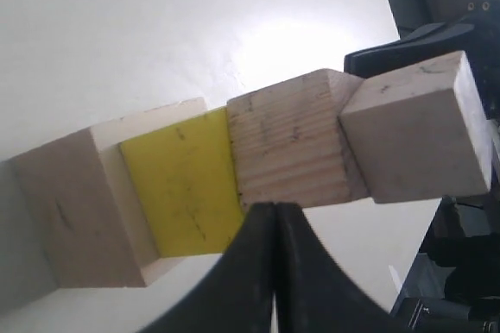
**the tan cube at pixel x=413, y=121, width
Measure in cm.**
4.9 centimetres

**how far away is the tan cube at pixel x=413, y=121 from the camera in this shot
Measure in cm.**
13.7 centimetres

